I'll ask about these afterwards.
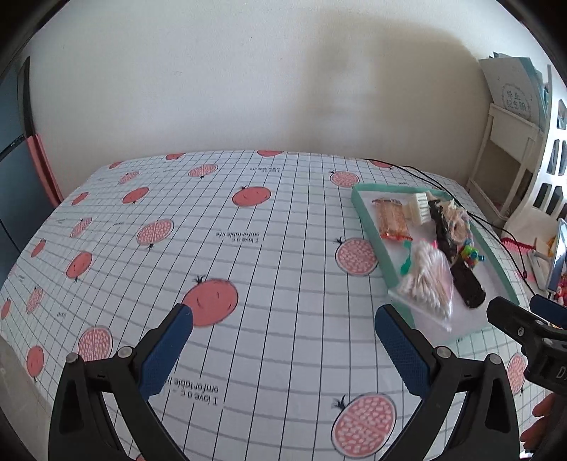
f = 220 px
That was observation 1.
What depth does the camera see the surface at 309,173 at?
453 mm
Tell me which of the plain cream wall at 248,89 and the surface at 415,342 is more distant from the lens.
the plain cream wall at 248,89
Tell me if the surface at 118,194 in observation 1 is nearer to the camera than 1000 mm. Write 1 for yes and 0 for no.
1
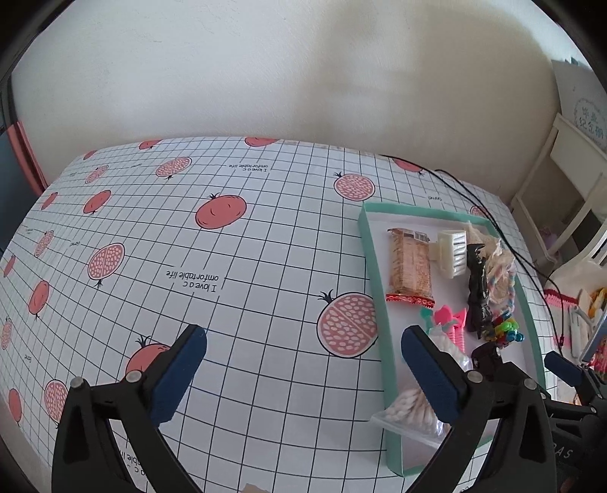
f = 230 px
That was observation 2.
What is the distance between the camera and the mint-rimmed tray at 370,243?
245 mm
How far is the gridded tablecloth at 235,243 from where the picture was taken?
267 mm
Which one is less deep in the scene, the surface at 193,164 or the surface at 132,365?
the surface at 132,365
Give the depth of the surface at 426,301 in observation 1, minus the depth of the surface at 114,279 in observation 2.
-47 mm
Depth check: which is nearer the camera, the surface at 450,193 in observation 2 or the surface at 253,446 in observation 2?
the surface at 253,446 in observation 2
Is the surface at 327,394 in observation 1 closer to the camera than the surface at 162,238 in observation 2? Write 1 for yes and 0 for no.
1
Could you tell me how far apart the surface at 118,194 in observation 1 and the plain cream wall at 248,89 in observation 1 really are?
447 mm
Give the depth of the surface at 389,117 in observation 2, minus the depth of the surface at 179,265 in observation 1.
116 mm
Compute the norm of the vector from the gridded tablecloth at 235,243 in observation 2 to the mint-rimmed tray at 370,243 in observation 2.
154 mm
